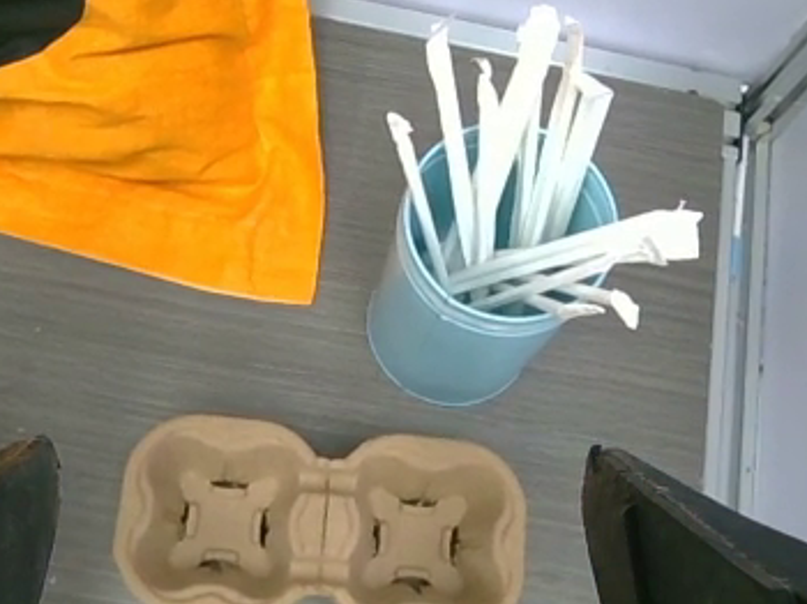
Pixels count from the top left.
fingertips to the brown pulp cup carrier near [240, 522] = 0.371 m
